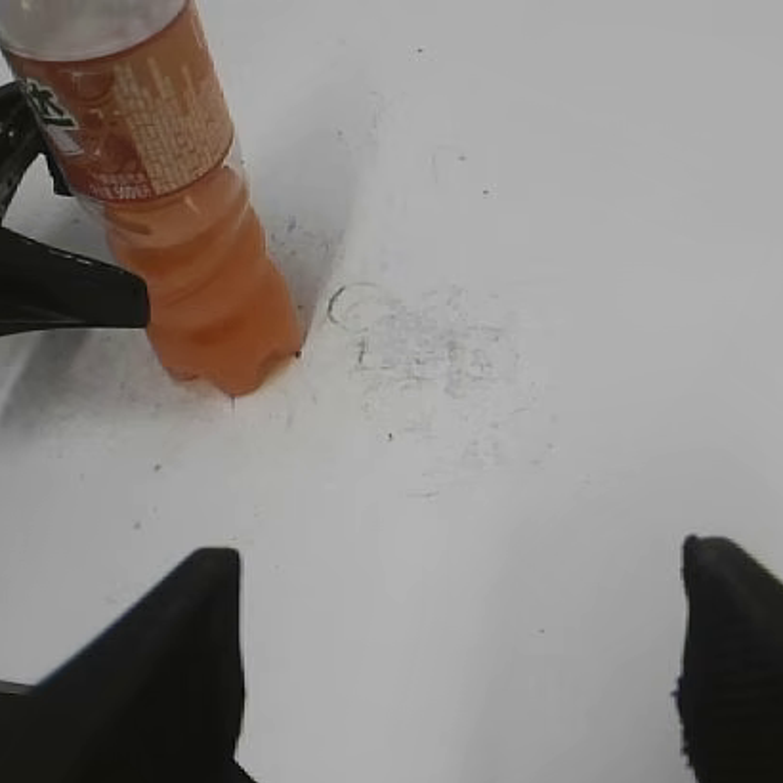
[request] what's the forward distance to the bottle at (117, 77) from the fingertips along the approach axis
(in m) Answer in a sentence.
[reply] Moving straight along its axis, the tool tip reaches the level of the bottle at (117, 77) after 0.188 m.
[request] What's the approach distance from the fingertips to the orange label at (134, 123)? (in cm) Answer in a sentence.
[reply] The along-axis distance from the fingertips to the orange label at (134, 123) works out to 19.5 cm.
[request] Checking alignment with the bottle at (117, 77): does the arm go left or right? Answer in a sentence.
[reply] The bottle at (117, 77) is positioned to the gripper's left.
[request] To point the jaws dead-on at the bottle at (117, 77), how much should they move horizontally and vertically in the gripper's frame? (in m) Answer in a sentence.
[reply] In the tool frame, pointing the fingers straight at the bottle at (117, 77) calls for a shift of 0.095 m left and 0.052 m up.
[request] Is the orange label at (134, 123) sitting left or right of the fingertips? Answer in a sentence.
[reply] Relative to the gripper, the orange label at (134, 123) is on the left.
